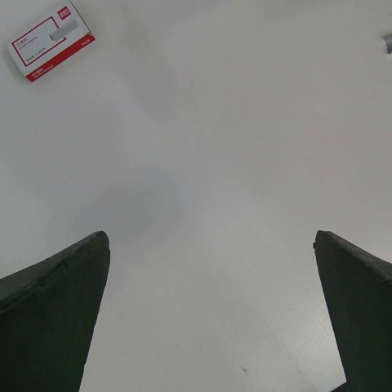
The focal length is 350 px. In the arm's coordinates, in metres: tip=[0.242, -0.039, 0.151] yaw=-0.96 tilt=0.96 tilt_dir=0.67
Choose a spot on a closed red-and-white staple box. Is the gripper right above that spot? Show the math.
Closed red-and-white staple box: pixel (51, 42)
Where the gripper would land: (230, 232)
Gap right in the picture ~ -0.150 m
Gap up in the picture ~ 0.162 m
Picture right, in the arm's axes = (cos(yaw), sin(yaw)) = (cos(-0.96), sin(-0.96)) = (0.574, -0.819)
Picture up, in the arm's axes = (-sin(yaw), cos(yaw)) = (0.819, 0.574)
Move = gap right * picture right + gap up * picture up = -0.150 * (0.574, -0.819) + 0.162 * (0.819, 0.574) = (0.047, 0.216) m
Goal = tip + move = (0.242, -0.039) + (0.047, 0.216) = (0.289, 0.177) m
Distance to move = sqrt(0.047**2 + 0.216**2) = 0.221 m
Lined up (within 0.02 m)? 0.221 >= 0.02, so no
